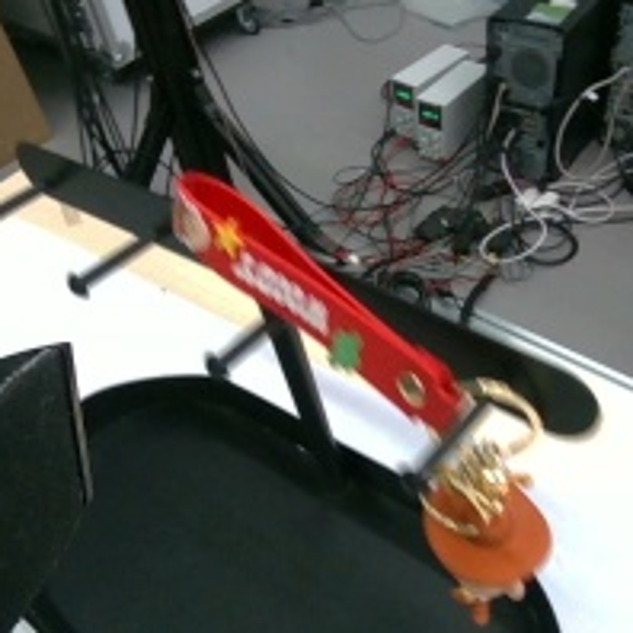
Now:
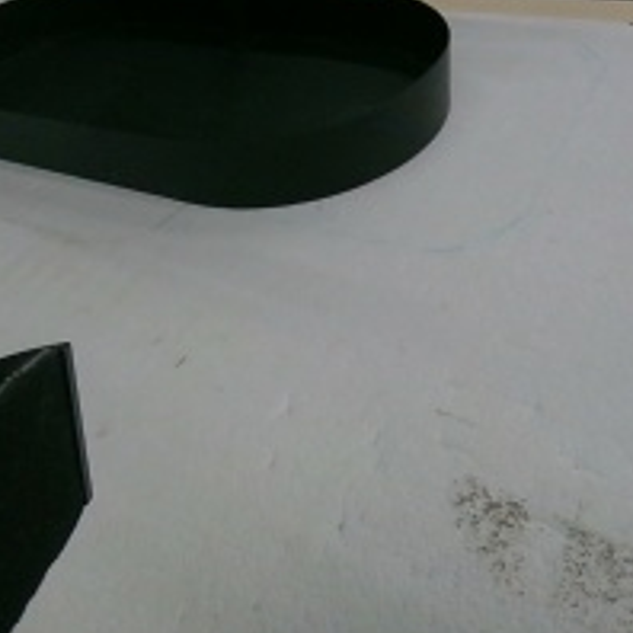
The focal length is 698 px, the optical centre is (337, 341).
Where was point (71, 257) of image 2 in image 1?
out of view
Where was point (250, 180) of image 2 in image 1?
out of view
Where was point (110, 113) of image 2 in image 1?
[189, 607]
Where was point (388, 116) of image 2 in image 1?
out of view
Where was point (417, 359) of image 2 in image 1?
out of view
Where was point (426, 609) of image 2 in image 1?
out of view
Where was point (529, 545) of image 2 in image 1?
out of view
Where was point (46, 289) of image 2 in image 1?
out of view
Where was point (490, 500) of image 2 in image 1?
out of view
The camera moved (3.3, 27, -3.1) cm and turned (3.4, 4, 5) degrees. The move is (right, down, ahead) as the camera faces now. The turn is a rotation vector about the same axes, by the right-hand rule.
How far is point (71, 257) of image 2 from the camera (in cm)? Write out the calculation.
In image 1: out of view, so can't triangulate
Depth ≈ 26.8 cm
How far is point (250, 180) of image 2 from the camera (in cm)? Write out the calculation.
In image 1: out of view, so can't triangulate
Depth ≈ 26.6 cm
